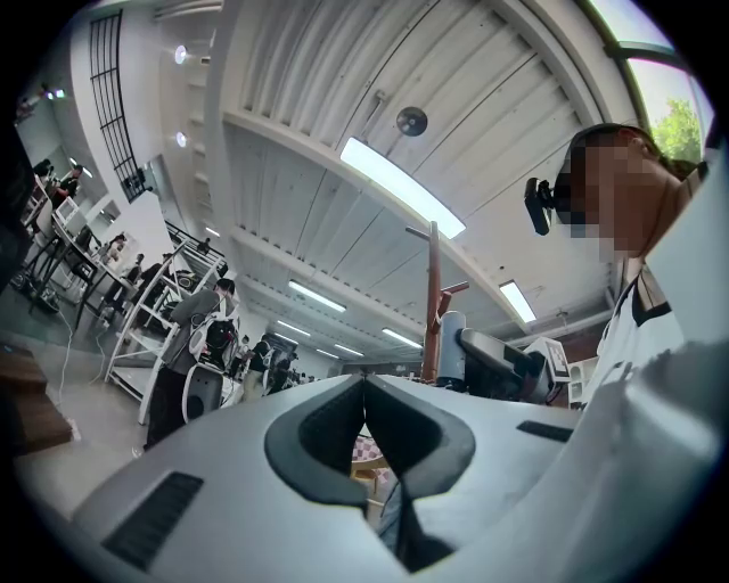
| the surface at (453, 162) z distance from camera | 122 cm |
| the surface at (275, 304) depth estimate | 457 cm |
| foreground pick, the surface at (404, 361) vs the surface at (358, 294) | the surface at (358, 294) |
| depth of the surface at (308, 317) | 446 cm |
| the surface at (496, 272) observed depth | 210 cm |
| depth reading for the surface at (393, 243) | 220 cm |
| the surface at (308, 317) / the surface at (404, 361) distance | 303 cm |
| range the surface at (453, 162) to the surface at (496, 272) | 165 cm |
